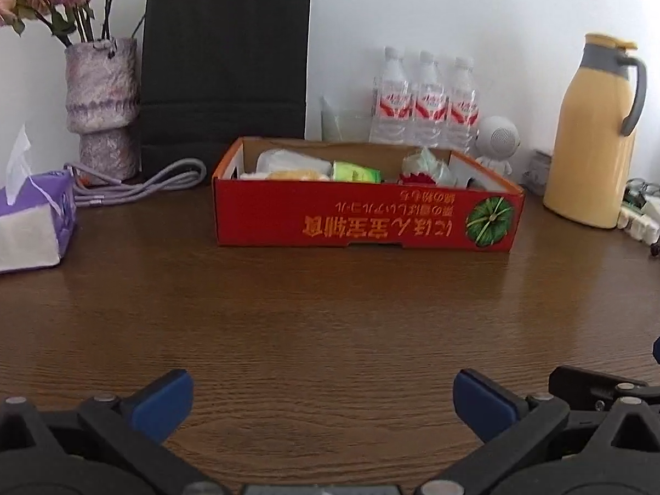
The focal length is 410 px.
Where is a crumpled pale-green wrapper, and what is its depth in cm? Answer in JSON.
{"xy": [427, 166], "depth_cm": 55.6}
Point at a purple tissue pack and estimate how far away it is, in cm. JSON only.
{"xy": [24, 226], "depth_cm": 31.6}
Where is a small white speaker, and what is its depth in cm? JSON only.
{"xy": [498, 138], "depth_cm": 63.9}
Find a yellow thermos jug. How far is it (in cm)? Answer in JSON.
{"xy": [594, 135], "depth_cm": 50.3}
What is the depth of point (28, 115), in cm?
59.9
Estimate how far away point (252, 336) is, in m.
0.28
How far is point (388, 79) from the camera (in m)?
0.61
